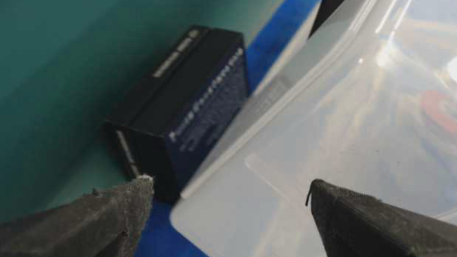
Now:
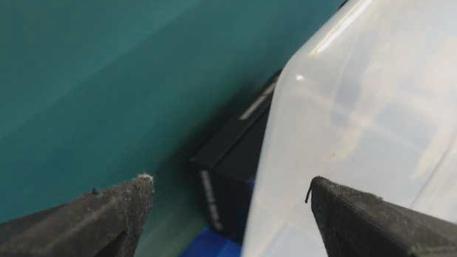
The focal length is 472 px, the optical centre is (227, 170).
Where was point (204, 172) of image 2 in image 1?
[119, 132]
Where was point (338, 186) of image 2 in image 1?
on the gripper
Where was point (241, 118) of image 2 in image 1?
[154, 75]
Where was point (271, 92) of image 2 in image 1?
[186, 47]
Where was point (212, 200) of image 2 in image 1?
[132, 160]
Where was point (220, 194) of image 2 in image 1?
[139, 153]
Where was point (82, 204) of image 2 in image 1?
on the gripper
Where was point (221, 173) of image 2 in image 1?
[135, 130]
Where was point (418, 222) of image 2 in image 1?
on the gripper
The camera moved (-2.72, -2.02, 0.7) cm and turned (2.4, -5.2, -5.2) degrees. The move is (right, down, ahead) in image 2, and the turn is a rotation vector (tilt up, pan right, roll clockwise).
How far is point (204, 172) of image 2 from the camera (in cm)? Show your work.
Match in image 1: (119, 132)
Lens distortion: small
Without the rotation = (119, 132) rotated by (-2.4, 5.2, 5.2) degrees = (166, 145)
Parallax in x = 166 - 204 = -38 px
Pixels from centre = 166 - 227 = -61 px
Depth = (focal length * move right - pixels from centre * move ahead) / parallax = (472 * (-2.72) - (-61) * 0.7) / (-38) = (-1283.84 - (-42.7)) / (-38) = -1241.14 / (-38) = 32.7 cm
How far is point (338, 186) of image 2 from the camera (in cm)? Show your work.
Match in image 1: it moves with the camera, so can't triangulate
Depth by eye ≈ 14.8 cm
